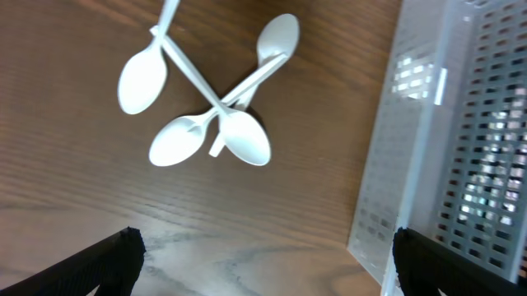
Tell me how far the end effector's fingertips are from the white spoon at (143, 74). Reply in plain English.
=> The gap between the jaw tips and the white spoon at (143, 74) is about 0.211 m.
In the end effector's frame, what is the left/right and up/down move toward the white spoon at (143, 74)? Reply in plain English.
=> The in-plane displacement from the gripper axis to the white spoon at (143, 74) amounts to 0.111 m to the left and 0.026 m up.
